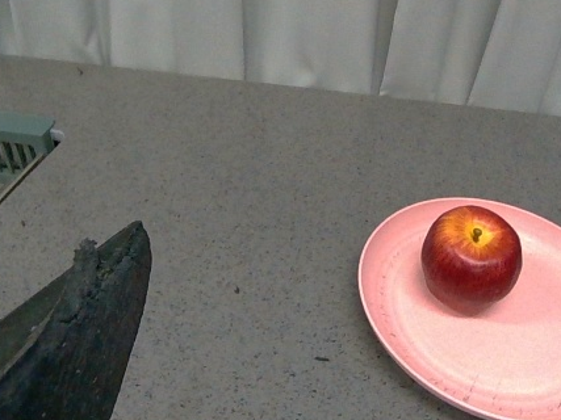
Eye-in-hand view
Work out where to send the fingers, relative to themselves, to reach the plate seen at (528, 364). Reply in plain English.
0.153 m to the right, 0.278 m down and 0.183 m forward to reach the plate seen at (528, 364).

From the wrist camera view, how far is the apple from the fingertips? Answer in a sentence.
I estimate 0.326 m.

